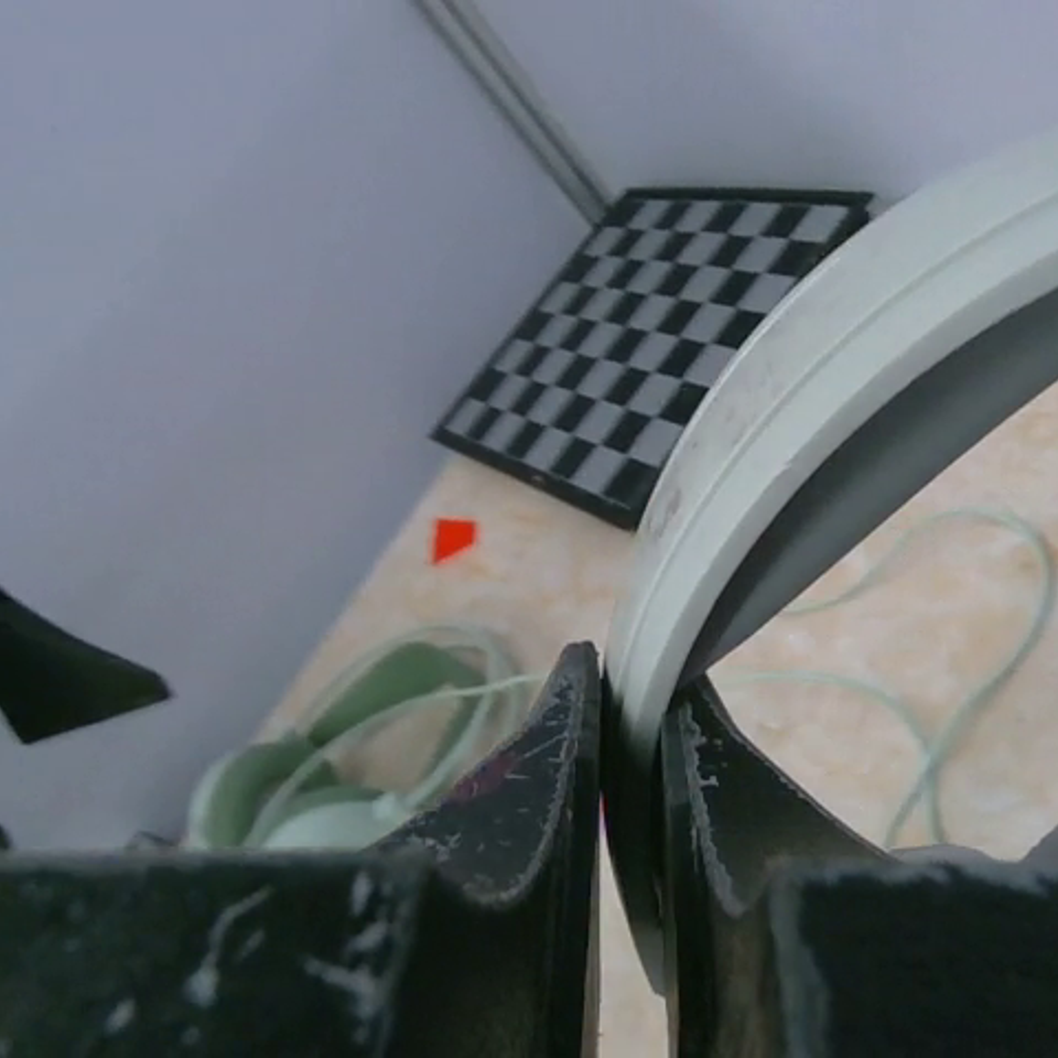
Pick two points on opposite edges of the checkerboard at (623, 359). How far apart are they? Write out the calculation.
Real span ≈ 31.2 cm
Endpoints: (531, 482), (752, 189)
Apparent span = √((752 - 531)² + (482 - 189)²) = 367 px
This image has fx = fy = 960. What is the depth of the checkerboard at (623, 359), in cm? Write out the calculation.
Distance from the camera = focal length × real span / apparent span = 960 × 31.2 / 367 = 81.6 cm
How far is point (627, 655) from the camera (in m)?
0.116
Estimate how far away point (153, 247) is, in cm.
73.0
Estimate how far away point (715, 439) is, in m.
0.110
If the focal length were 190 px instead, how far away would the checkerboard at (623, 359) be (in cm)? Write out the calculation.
Distance from the camera = focal length × real span / apparent span = 190 × 31.2 / 367 = 16.2 cm
